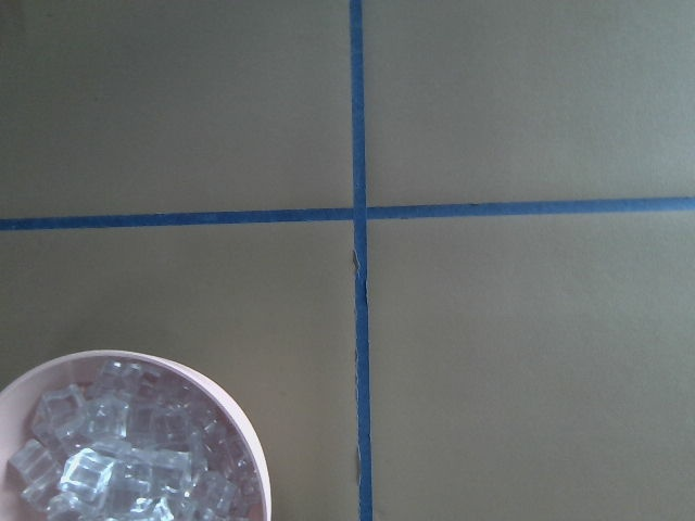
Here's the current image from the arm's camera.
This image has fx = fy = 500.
Operator: The spot at [176, 90] vs the spot at [114, 409]: is the first one nearer the camera? Return JSON.
Robot: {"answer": false}
Operator: The spot at [446, 402] vs the spot at [232, 411]: is the first one nearer the camera? Return JSON.
Robot: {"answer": false}
Operator: How far off is the spot at [380, 332] from whoever took this picture in cm? Roughly is fine. Return JSON.
Robot: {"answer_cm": 39}
Operator: So how far away from us is the spot at [389, 161] in this picture in cm? Roughly is fine. Return JSON.
Robot: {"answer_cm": 40}
Operator: distance camera the spot at [622, 224]
(Unit: cm) Roughly is fine. Return JSON.
Robot: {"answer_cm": 38}
